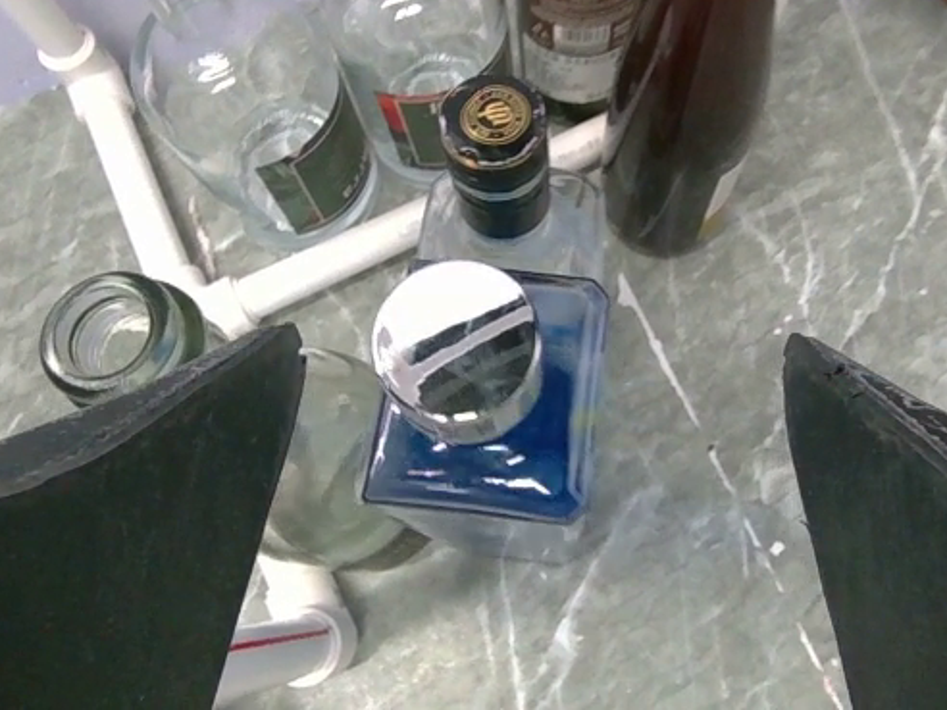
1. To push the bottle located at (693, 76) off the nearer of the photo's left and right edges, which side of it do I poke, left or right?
Left.
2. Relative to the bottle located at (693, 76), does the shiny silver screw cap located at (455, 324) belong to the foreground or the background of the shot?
The foreground.
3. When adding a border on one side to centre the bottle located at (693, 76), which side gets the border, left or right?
Right.
